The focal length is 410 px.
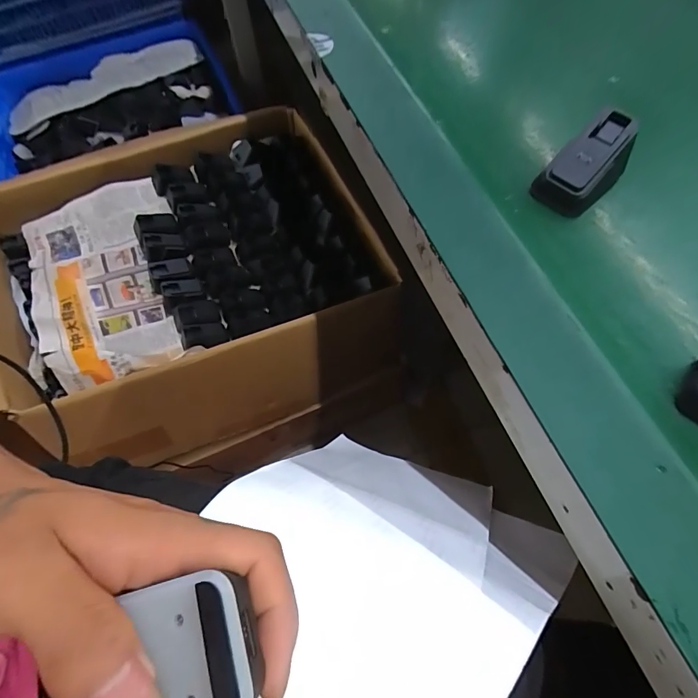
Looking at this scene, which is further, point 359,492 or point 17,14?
point 17,14

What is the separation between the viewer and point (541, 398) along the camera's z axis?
0.23 meters

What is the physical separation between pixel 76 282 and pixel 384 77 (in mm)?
569

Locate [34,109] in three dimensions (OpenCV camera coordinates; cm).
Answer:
(-83.7, -63.8, 108.2)

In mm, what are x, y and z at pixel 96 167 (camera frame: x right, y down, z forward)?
(-444, -319, 713)

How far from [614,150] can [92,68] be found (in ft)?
4.71

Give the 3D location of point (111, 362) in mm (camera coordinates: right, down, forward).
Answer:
(-339, 19, 580)

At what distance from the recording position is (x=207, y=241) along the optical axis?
0.67 meters

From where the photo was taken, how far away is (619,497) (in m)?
0.21

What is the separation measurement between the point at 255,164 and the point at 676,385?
0.66 meters

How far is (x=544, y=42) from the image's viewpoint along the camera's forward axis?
1.12 meters

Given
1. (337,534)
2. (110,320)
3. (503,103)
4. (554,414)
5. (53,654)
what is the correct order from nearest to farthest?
(53,654) < (554,414) < (337,534) < (110,320) < (503,103)

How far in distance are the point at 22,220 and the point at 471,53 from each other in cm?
112.9

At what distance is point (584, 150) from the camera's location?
0.904ft

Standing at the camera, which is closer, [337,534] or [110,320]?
[337,534]

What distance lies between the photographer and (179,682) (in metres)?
0.12

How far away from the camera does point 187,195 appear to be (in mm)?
694

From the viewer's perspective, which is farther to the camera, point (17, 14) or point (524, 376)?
point (17, 14)

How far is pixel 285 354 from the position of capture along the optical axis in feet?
2.13

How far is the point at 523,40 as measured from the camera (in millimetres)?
1095

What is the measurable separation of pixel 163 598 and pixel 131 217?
72.5cm

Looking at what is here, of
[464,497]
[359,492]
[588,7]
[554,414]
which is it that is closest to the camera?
[554,414]

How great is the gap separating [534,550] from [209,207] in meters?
0.67
